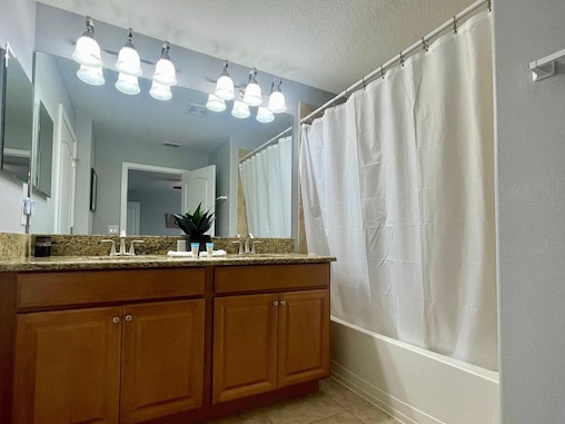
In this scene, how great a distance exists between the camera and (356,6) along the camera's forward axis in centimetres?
172

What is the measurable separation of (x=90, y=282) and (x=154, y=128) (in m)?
1.19

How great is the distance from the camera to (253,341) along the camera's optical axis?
1420 millimetres

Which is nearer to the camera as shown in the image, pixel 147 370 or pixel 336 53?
pixel 147 370

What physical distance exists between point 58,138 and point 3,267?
95cm

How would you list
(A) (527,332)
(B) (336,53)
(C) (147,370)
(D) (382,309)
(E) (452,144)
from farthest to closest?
(B) (336,53)
(D) (382,309)
(E) (452,144)
(C) (147,370)
(A) (527,332)

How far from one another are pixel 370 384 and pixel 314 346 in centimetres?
41

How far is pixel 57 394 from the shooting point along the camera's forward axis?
99 cm

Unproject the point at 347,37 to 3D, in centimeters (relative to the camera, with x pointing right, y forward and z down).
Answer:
(42, 195, -113)

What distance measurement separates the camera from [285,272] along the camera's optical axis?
61.6 inches

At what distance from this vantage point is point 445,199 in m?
1.37

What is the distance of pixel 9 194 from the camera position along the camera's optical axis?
119 centimetres

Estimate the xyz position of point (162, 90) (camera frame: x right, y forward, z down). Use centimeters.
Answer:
(-80, 191, -79)

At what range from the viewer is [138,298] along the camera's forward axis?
1.17 m

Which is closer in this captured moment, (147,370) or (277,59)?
(147,370)

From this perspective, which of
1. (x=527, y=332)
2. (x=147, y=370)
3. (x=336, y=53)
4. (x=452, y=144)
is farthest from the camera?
(x=336, y=53)

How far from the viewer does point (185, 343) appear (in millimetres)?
1245

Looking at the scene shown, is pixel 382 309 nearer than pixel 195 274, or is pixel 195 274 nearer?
pixel 195 274

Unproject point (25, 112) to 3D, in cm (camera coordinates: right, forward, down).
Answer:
(-123, 134, -47)

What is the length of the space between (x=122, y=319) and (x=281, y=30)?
1889 mm

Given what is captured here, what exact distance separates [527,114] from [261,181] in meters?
1.67

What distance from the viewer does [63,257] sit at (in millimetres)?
1428

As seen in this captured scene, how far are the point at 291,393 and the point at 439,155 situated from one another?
4.98 feet
